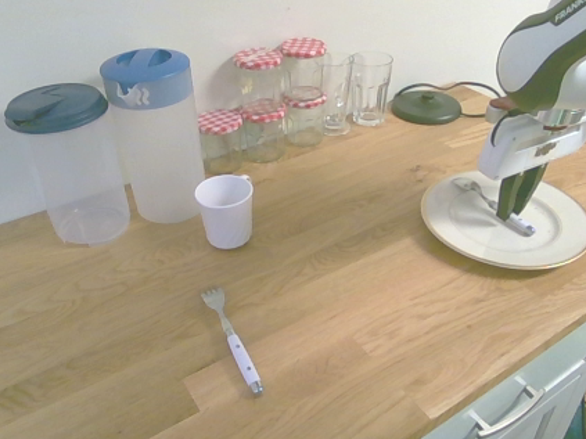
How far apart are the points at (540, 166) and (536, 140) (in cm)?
6.8
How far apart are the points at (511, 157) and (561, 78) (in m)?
0.180
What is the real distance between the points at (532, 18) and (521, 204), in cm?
32.5
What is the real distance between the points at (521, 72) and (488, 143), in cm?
15.3
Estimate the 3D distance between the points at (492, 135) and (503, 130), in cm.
1.5
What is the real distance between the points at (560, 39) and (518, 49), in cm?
5.1
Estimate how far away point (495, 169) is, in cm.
71.0
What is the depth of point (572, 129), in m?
0.766
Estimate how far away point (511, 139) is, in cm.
69.1
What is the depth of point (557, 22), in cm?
52.3
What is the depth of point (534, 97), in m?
0.568
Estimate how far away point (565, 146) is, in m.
0.775
